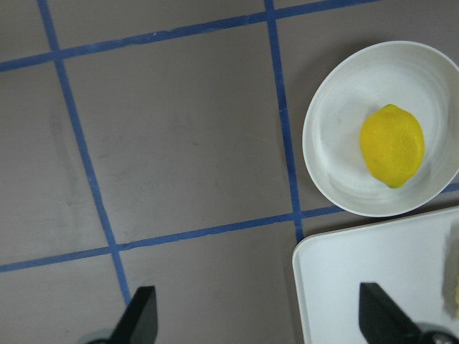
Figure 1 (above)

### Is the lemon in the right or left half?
right

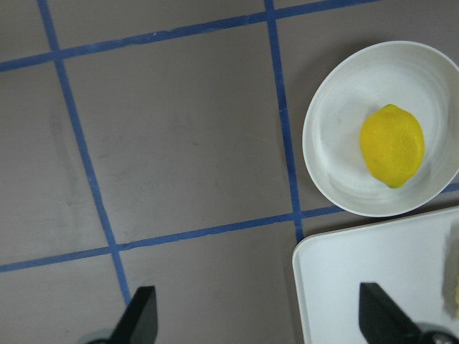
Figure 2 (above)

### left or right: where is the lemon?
right

